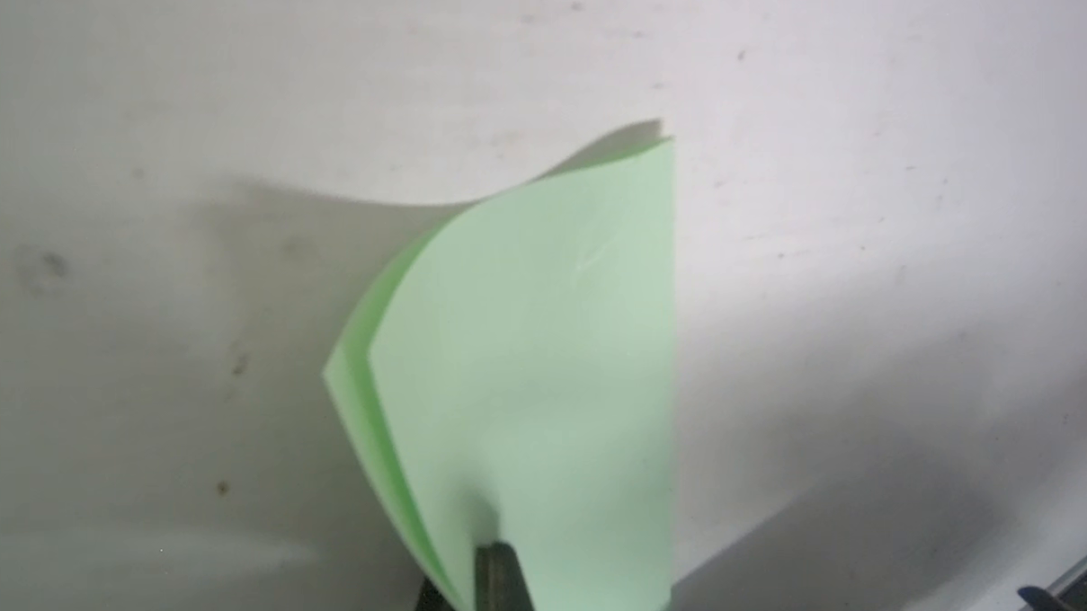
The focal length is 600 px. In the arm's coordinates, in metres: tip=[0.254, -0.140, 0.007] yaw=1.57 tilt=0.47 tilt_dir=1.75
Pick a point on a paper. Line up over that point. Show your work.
Paper: at (504, 399)
Going straight down, the gripper lands at: (472, 552)
Offset right in the picture ≈ 0.004 m
Offset up in the picture ≈ 0.028 m
Picture right, in the arm's axes = (cos(yaw), sin(yaw)) = (cos(1.57), sin(1.57)) = (0.001, 1.000)
Picture up, in the arm's axes = (-sin(yaw), cos(yaw)) = (-1.000, 0.001)
Move = offset right × picture right + offset up × picture up = 0.004 × (0.001, 1.000) + 0.028 × (-1.000, 0.001) = (-0.028, 0.004) m
New position = tip + move = (0.254, -0.140) + (-0.028, 0.004) = (0.226, -0.136) m
Length of the move = √((-0.028)² + 0.004²) = 0.028 m
Lined up before the move (within 0.02 m)? 0.028 ≥ 0.02, so no
